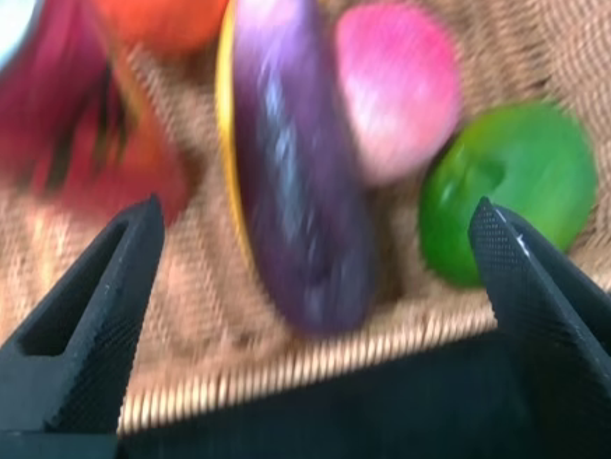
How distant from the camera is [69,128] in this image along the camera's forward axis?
0.323ft

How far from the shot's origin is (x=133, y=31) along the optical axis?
0.588 feet

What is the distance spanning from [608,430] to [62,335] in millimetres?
99

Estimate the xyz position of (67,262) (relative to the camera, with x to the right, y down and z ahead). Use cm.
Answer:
(-11.4, 1.6, 21.1)

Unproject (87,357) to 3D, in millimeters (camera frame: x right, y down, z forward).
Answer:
(-39, 23, 78)

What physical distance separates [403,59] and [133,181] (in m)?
0.106

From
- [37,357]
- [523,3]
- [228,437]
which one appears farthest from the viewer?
[523,3]

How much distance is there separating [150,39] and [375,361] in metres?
0.181

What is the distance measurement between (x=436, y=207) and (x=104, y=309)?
0.464 feet

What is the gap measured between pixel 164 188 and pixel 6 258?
3.85 inches

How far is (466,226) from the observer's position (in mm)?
183

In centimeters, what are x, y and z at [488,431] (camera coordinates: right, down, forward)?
(9.1, 10.1, 22.8)

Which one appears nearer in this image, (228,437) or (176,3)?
(176,3)

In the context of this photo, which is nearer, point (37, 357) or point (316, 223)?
point (37, 357)

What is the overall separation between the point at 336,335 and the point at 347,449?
93 millimetres

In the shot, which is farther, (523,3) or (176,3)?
(523,3)

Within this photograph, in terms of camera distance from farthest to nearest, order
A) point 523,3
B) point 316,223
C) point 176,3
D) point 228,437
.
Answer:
1. point 523,3
2. point 228,437
3. point 176,3
4. point 316,223

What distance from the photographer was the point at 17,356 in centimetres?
7.6

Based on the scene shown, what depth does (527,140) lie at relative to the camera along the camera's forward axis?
0.585ft

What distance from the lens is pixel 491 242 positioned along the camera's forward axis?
124 millimetres

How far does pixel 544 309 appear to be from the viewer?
96mm

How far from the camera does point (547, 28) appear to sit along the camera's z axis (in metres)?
0.248

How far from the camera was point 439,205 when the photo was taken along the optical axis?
0.189 metres
